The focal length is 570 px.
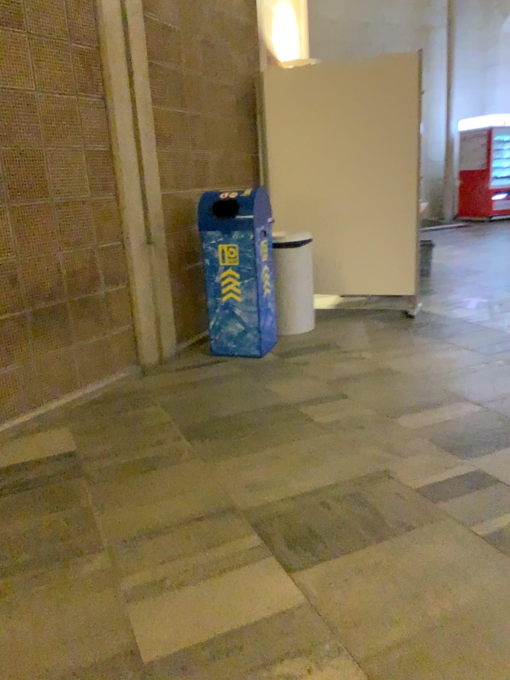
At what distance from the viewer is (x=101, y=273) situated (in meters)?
3.15

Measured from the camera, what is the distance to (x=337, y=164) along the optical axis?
451cm

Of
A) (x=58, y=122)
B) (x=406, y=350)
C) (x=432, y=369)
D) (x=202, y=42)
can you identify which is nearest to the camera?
(x=58, y=122)

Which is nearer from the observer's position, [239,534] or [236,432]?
[239,534]

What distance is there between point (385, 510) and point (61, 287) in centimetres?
194

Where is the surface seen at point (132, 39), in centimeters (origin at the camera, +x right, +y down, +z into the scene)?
(-68, -164, 318)

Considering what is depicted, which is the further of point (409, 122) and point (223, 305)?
point (409, 122)

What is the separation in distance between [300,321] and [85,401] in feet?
5.61

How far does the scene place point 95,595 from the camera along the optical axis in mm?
1599

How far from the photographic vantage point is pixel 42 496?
7.09ft

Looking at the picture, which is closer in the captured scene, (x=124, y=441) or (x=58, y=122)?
(x=124, y=441)

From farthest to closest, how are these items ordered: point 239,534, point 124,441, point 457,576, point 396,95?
1. point 396,95
2. point 124,441
3. point 239,534
4. point 457,576

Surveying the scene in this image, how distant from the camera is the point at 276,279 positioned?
13.3 feet

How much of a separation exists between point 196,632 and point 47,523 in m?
0.78

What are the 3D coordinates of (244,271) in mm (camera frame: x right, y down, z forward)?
(-60, -392, 3609)

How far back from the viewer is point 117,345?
3303 millimetres

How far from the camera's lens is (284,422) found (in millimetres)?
2660

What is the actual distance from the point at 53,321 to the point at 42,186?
671 mm

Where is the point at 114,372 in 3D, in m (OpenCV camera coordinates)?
(-0.81, 0.23, 3.30)

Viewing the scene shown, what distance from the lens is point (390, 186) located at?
14.5ft

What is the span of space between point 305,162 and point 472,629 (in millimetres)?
3843

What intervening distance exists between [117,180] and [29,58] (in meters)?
0.74

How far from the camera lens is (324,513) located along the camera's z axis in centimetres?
191
